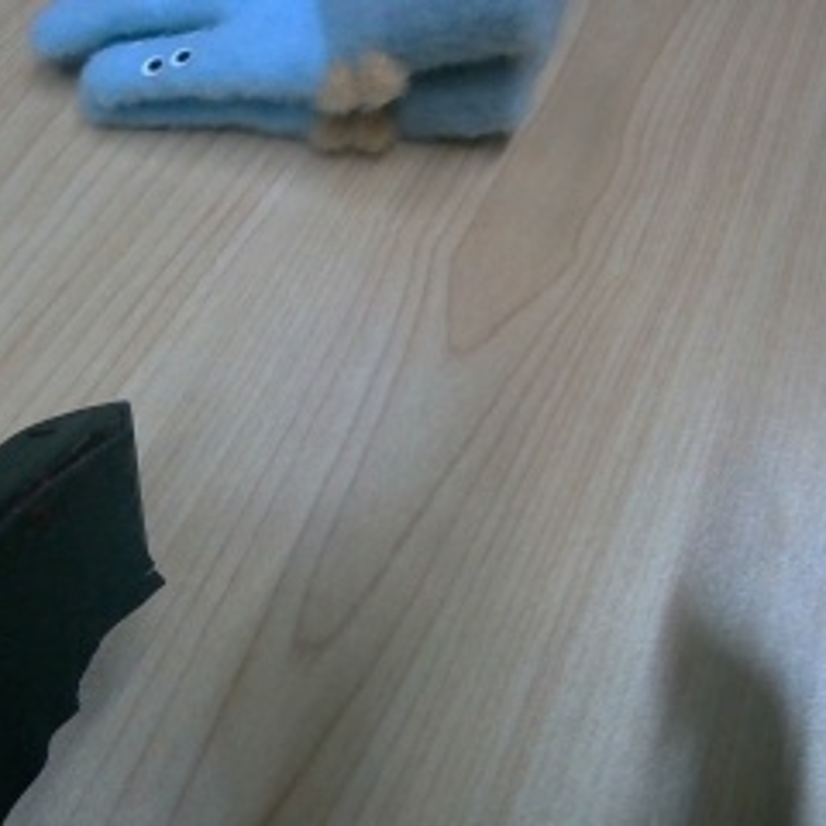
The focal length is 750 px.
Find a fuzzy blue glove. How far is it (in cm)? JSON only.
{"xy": [356, 73], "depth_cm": 15.3}
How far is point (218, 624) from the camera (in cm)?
11.4
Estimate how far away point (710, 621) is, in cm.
11.2
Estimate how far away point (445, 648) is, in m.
0.11
